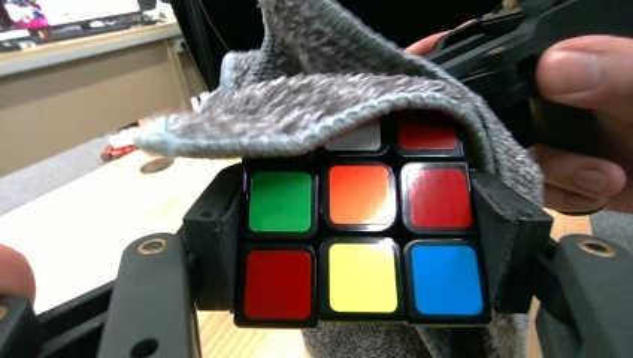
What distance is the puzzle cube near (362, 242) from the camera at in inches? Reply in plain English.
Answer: That's 3.3 inches.
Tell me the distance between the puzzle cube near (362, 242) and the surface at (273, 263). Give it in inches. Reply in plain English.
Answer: About 0.9 inches, straight-line.
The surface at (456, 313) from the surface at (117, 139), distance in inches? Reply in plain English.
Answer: About 97.8 inches apart.
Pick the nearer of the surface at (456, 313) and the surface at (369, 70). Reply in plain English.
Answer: It looks like the surface at (456, 313) is nearer.
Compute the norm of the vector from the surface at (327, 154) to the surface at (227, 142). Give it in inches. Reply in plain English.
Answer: Close to 1.2 inches.
